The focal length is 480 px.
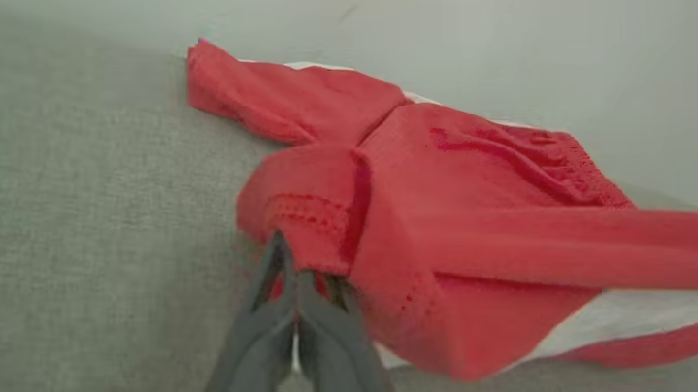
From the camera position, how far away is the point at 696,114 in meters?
0.648

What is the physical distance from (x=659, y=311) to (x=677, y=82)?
51.8 centimetres

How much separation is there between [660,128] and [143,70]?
0.667 metres

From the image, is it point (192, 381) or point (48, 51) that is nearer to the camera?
point (192, 381)

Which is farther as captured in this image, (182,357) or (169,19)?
(169,19)

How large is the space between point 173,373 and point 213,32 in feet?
1.114

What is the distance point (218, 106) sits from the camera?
0.218 metres

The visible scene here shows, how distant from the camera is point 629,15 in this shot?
1.630ft

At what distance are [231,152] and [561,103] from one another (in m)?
0.485

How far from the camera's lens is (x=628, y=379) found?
23.0 centimetres

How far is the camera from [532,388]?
0.634 feet

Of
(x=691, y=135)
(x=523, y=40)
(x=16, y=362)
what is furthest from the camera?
(x=691, y=135)

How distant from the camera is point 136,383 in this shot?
0.390ft

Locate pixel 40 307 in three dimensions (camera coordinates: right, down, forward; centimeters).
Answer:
(-8.4, 3.1, 11.8)

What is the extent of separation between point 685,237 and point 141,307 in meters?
0.190

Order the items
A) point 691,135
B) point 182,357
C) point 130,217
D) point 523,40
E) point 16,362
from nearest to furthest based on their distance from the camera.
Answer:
point 16,362 → point 182,357 → point 130,217 → point 523,40 → point 691,135

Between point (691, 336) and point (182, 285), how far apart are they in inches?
8.03

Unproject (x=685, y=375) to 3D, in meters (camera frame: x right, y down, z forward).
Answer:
(0.172, 0.093, 0.260)

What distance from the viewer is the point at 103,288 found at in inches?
5.14

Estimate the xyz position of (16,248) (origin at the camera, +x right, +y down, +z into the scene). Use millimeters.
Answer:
(-97, 16, 125)

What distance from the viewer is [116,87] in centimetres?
19.6

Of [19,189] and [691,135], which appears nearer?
[19,189]

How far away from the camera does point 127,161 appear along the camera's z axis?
0.548 ft
